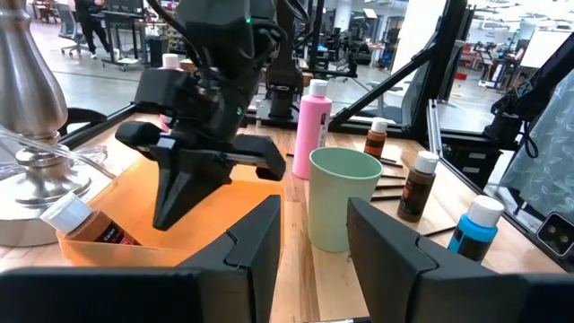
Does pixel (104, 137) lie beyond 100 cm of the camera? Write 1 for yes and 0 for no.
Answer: 0
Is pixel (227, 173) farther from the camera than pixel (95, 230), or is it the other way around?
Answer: pixel (227, 173)
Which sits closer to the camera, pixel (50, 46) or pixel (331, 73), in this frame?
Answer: pixel (331, 73)
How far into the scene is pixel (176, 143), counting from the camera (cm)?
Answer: 25.5
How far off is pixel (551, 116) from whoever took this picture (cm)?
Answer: 213.2
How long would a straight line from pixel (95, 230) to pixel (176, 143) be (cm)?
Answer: 9.2
